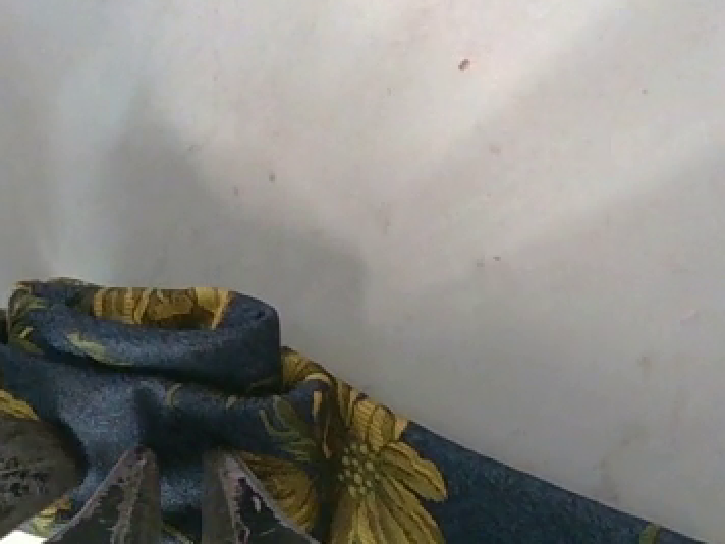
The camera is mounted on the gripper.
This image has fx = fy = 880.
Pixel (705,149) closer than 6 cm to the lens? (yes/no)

No.

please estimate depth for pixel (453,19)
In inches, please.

It's 5.3 in away.

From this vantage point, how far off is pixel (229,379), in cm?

About 14.1 cm from the camera.

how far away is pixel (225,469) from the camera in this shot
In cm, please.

About 12.7 cm.

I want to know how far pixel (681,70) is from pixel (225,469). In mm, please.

My estimate is 80 mm.

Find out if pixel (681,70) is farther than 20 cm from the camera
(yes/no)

No.

